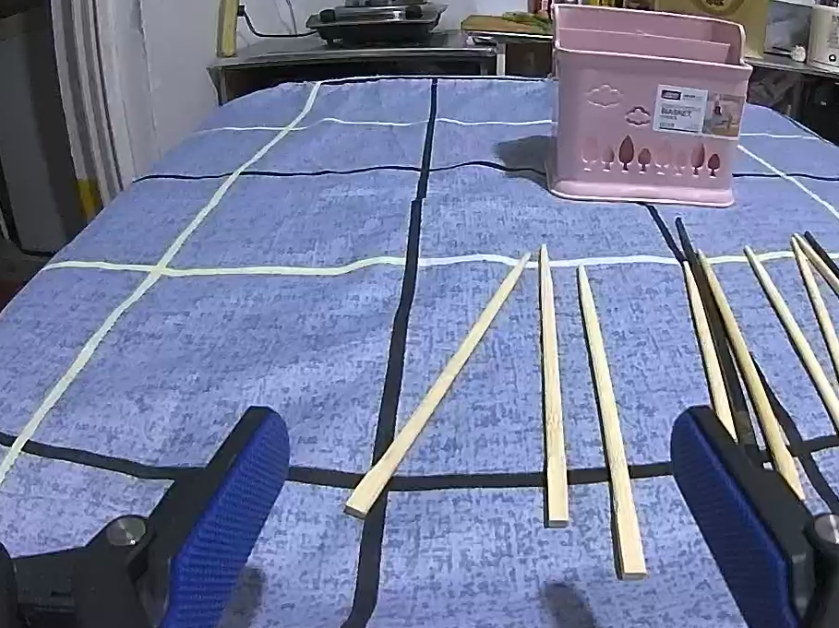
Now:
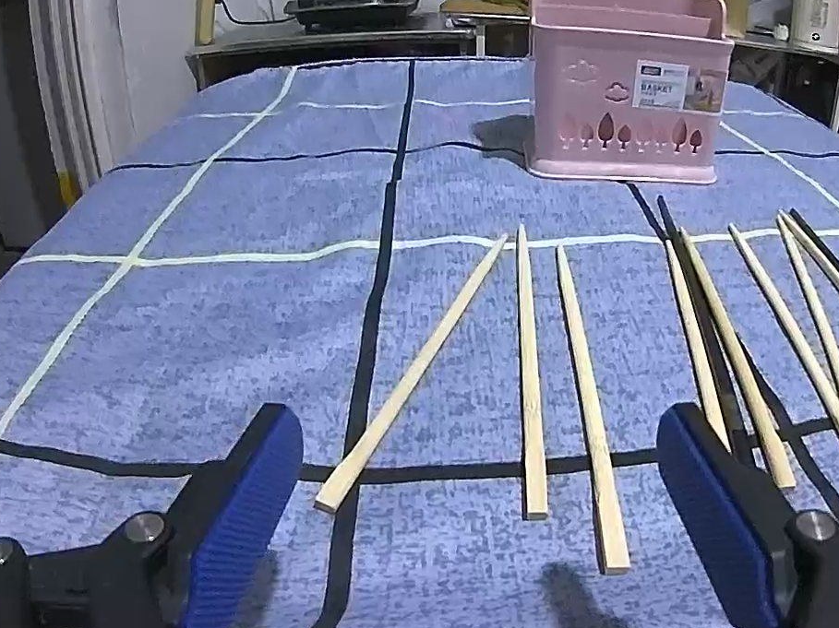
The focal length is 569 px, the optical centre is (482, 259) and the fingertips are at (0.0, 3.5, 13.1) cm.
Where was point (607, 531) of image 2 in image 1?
[625, 539]
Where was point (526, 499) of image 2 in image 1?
[548, 507]
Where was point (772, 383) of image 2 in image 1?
[783, 400]
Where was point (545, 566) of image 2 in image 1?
[565, 571]
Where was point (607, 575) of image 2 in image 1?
[625, 580]
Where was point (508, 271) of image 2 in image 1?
[530, 289]
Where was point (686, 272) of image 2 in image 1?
[702, 292]
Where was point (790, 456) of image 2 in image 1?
[800, 471]
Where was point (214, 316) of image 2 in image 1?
[244, 327]
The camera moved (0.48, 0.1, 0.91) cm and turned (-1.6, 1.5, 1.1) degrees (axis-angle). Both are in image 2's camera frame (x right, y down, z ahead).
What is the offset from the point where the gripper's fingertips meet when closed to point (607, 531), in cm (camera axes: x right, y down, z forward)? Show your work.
Same point in image 1: (625, 539)
Lens distortion: too large to triangulate
Estimated depth ~ 15.4 cm
Right of the camera ~ 3.8 cm
Down from the camera ~ 8.2 cm
Offset = (right, down, depth) - fingertips = (3.8, 8.2, 15.4) - (0.0, 3.5, 13.1) = (3.8, 4.7, 2.3) cm
Between the fingers? no
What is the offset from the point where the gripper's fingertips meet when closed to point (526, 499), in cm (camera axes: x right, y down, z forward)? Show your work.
Same point in image 1: (548, 507)
Lens distortion: too large to triangulate
Estimated depth ~ 16.8 cm
Right of the camera ~ 1.4 cm
Down from the camera ~ 7.6 cm
Offset = (right, down, depth) - fingertips = (1.4, 7.6, 16.8) - (0.0, 3.5, 13.1) = (1.4, 4.1, 3.7) cm
Between the fingers? no
